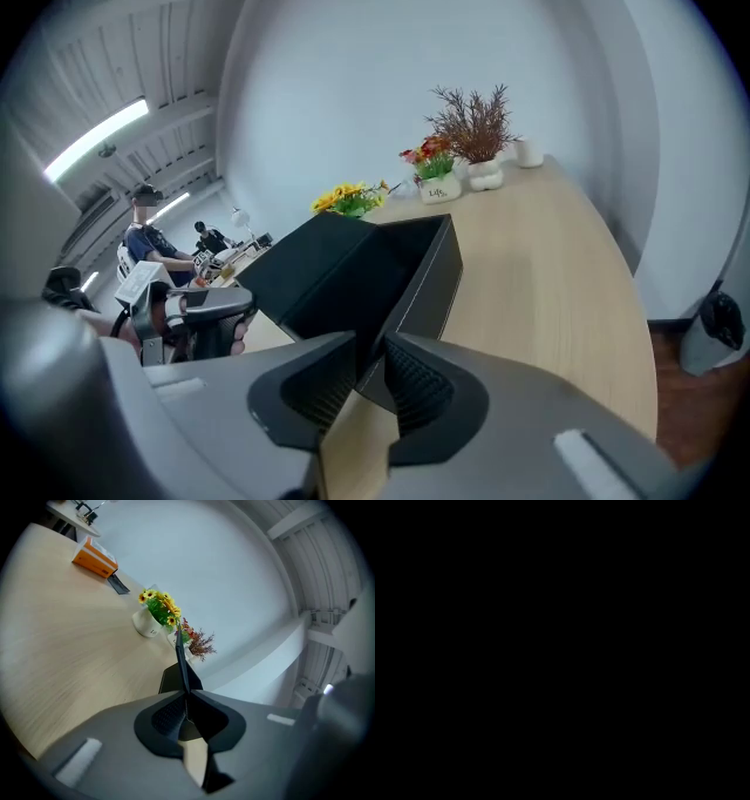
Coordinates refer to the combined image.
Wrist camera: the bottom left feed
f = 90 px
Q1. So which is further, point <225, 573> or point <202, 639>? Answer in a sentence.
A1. Of point <225, 573> and point <202, 639>, the more remote from the camera is point <225, 573>.

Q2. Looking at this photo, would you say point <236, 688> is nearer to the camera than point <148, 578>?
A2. no

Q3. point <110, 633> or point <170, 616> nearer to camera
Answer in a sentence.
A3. In this photo, of point <110, 633> and point <170, 616>, the one closer to the camera is point <110, 633>.

